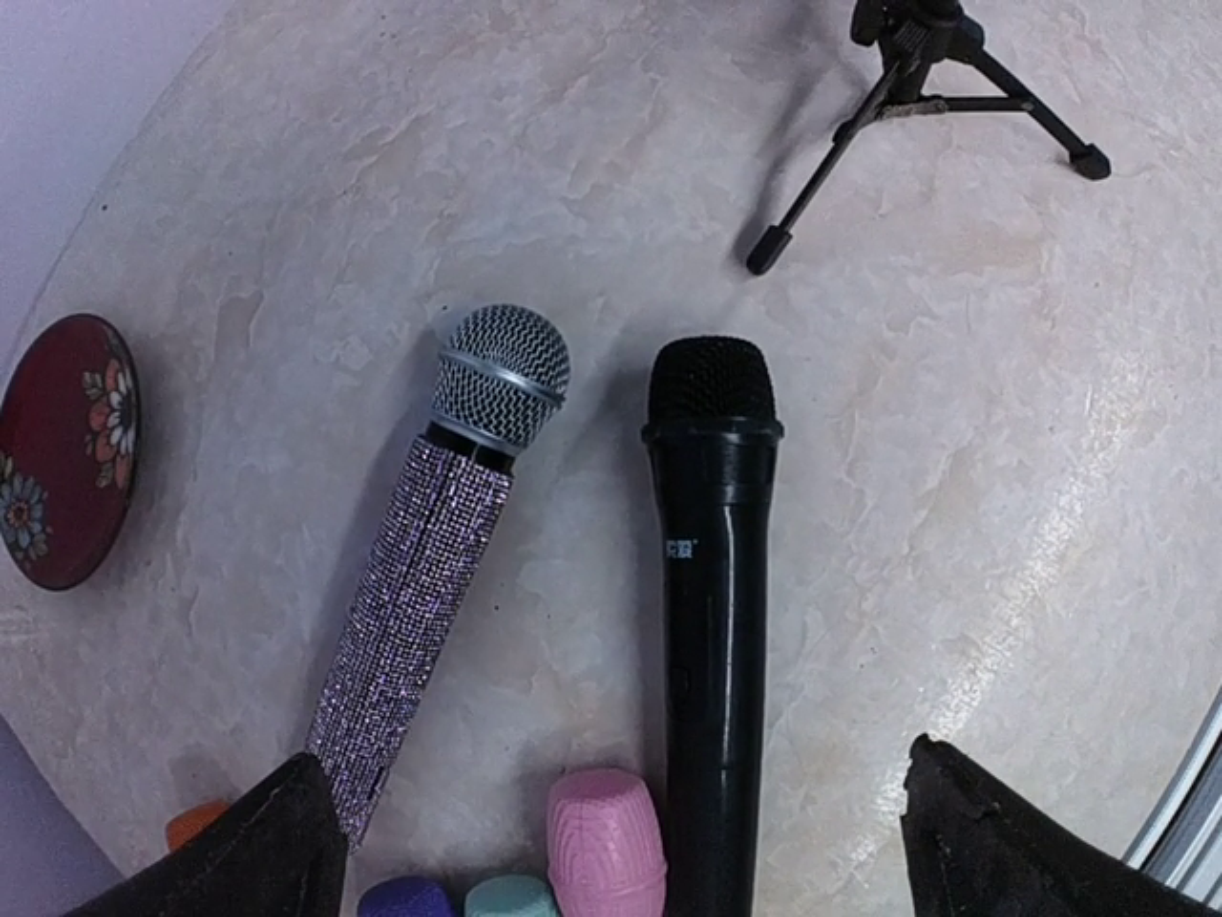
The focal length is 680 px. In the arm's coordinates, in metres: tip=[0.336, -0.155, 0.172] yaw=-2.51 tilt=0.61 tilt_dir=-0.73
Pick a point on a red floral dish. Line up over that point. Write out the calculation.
Red floral dish: pixel (69, 415)
Going straight down, the gripper lands at: (676, 660)
Error right in the image ≈ -0.346 m
Error up in the image ≈ 0.114 m
Image right, in the arm's axes = (cos(yaw), sin(yaw)) = (cos(-2.51), sin(-2.51)) = (-0.807, -0.590)
Image up, in the arm's axes = (-sin(yaw), cos(yaw)) = (0.590, -0.807)
Move = error right × image right + error up × image up = -0.346 × (-0.807, -0.590) + 0.114 × (0.590, -0.807) = (0.346, 0.112) m
New position = tip + move = (0.336, -0.155) + (0.346, 0.112) = (0.682, -0.043) m
Distance to move = √(0.346² + 0.112²) = 0.364 m
Lined up already (within 0.02 m)? 0.364 ≥ 0.02, so no
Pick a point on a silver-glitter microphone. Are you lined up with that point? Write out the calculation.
Silver-glitter microphone: pixel (503, 377)
Going straight down, the gripper lands at: (676, 660)
Error right in the image ≈ -0.055 m
Error up in the image ≈ 0.098 m
Image right, in the arm's axes = (cos(yaw), sin(yaw)) = (cos(-2.51), sin(-2.51)) = (-0.807, -0.590)
Image up, in the arm's axes = (-sin(yaw), cos(yaw)) = (0.590, -0.807)
Move = error right × image right + error up × image up = -0.055 × (-0.807, -0.590) + 0.098 × (0.590, -0.807) = (0.102, -0.047) m
New position = tip + move = (0.336, -0.155) + (0.102, -0.047) = (0.438, -0.202) m
Distance to move = √(0.102² + (-0.047)²) = 0.112 m
Lined up (within 0.02 m)? 0.112 ≥ 0.02, so no
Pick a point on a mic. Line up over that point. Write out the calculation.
Mic: pixel (711, 434)
Going straight down, the gripper lands at: (676, 660)
Error right in the image ≈ 0.014 m
Error up in the image ≈ 0.075 m
Image right, in the arm's axes = (cos(yaw), sin(yaw)) = (cos(-2.51), sin(-2.51)) = (-0.807, -0.590)
Image up, in the arm's axes = (-sin(yaw), cos(yaw)) = (0.590, -0.807)
Move = error right × image right + error up × image up = 0.014 × (-0.807, -0.590) + 0.075 × (0.590, -0.807) = (0.033, -0.069) m
New position = tip + move = (0.336, -0.155) + (0.033, -0.069) = (0.369, -0.224) m
Distance to move = √(0.033² + (-0.069)²) = 0.076 m
Lined up already (within 0.02 m)? 0.076 ≥ 0.02, so no
